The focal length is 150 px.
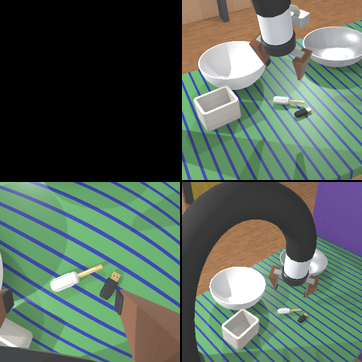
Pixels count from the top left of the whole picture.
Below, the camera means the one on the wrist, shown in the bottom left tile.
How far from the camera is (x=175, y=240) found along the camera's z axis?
0.741ft

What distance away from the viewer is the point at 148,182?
8.66 inches

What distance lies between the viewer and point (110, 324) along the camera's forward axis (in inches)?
9.09

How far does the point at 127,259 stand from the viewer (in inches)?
8.90

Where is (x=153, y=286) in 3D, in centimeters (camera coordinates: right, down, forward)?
(10.5, 2.3, 22.9)

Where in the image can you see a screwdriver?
[71, 278]

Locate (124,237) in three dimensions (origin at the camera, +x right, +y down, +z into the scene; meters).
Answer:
(0.054, -0.053, 0.224)

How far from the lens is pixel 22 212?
219 mm

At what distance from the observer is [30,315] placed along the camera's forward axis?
228mm

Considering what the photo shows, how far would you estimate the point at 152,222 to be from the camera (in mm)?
224

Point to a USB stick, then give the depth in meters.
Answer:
[110,286], 0.217 meters

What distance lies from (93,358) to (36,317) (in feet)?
0.409

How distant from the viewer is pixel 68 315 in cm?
22.9

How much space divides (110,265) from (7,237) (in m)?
0.178
